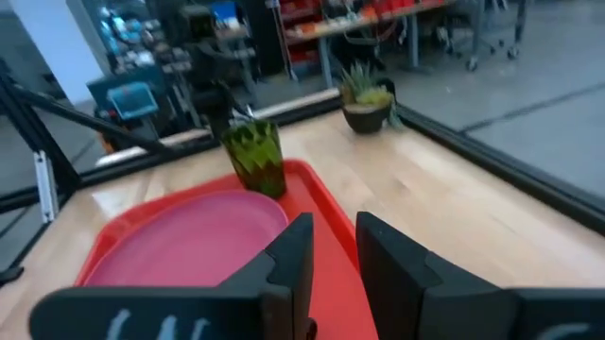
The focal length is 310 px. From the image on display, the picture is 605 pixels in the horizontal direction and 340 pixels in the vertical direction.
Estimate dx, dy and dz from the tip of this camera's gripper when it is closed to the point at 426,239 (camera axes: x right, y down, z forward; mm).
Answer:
(133, 61, 247)

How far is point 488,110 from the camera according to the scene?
2444 mm

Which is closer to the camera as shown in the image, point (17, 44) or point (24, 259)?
point (24, 259)

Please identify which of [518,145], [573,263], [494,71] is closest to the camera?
[573,263]

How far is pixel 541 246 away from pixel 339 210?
218mm

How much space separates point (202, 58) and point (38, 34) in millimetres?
5064

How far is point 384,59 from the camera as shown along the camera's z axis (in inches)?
158.79

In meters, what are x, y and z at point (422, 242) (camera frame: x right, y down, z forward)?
(0.137, 0.082, 0.354)

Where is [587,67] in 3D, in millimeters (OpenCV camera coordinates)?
(2556, -939, 2735)

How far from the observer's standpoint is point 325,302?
310 millimetres

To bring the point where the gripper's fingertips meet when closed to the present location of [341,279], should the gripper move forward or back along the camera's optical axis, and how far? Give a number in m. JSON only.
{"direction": "forward", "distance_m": 0.222}

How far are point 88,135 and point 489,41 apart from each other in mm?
4887

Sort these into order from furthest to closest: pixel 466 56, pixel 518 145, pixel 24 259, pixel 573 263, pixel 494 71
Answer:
pixel 466 56 → pixel 494 71 → pixel 518 145 → pixel 24 259 → pixel 573 263

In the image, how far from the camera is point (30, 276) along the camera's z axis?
46.1 centimetres

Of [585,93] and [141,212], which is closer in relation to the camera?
[141,212]

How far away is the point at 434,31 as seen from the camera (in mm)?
3829

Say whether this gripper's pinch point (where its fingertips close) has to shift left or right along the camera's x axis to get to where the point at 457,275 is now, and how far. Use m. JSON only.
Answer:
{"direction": "right", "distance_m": 0.021}

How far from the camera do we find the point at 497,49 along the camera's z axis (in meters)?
3.682

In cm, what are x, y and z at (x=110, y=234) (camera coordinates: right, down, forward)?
(-29.6, 9.7, 46.5)

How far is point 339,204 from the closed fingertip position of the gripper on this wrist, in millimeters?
343

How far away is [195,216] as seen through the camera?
45.8 cm

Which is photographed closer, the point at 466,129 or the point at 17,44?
the point at 466,129

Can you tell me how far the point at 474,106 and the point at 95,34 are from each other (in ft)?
15.630

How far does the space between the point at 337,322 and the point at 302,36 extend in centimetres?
338.5

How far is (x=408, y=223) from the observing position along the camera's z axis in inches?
15.19

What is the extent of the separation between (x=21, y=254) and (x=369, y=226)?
67.0 cm

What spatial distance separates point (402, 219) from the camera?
1.290 feet
